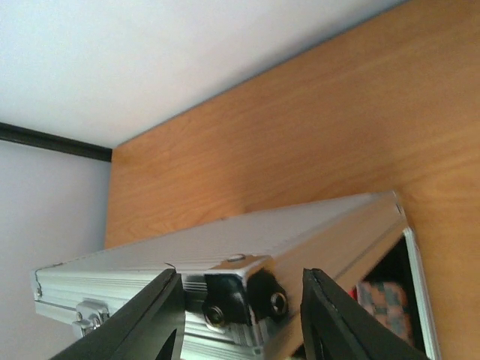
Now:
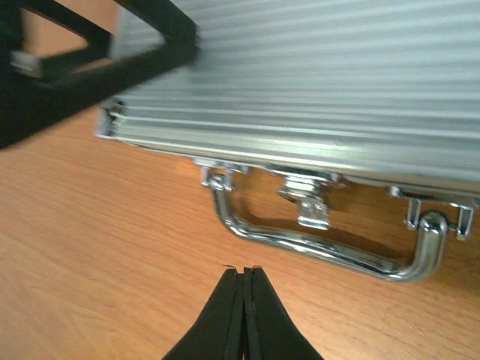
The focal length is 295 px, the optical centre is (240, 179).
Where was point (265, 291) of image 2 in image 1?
on the gripper
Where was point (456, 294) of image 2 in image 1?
out of view
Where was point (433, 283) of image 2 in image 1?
out of view
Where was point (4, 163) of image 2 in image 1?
out of view
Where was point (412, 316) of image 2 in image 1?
out of view
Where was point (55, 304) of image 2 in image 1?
out of view
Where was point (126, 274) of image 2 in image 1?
out of view
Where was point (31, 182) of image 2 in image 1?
out of view
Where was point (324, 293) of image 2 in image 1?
out of view
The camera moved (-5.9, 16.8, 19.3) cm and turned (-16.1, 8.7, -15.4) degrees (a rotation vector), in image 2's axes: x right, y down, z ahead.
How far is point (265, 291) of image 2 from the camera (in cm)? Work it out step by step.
Match in image 1: it moves with the camera, so can't triangulate
Estimated depth ≈ 7.6 cm
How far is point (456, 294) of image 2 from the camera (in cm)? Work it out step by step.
Match in image 1: out of view, so can't triangulate
Estimated depth ≈ 11.8 cm
